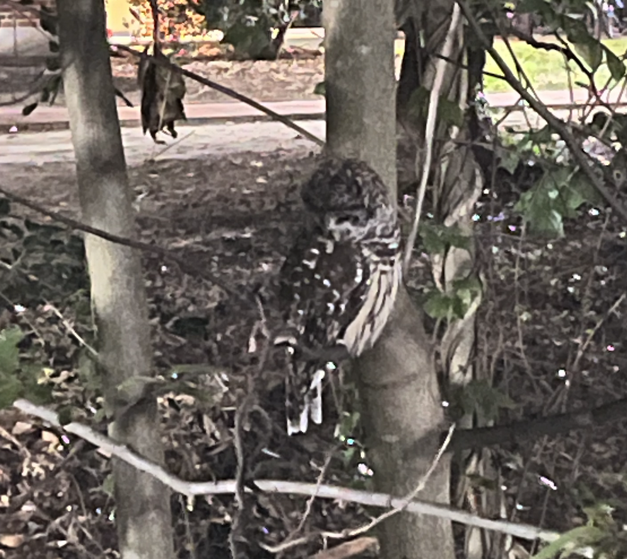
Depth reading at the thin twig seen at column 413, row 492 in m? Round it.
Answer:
Approx. 2.0 m.
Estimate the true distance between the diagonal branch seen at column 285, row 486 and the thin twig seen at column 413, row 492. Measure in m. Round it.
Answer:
Approx. 0.2 m.
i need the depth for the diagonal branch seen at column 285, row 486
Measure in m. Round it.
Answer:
Approx. 2.0 m.
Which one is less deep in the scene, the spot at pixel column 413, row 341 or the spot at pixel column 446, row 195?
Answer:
The spot at pixel column 413, row 341.
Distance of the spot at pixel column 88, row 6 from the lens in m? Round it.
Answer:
Approx. 2.2 m.
